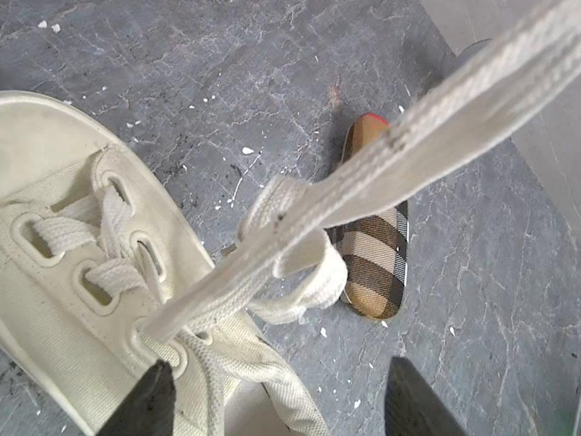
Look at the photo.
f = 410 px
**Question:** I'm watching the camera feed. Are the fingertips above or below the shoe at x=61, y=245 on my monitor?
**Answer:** below

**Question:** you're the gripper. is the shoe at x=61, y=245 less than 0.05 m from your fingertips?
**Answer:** no

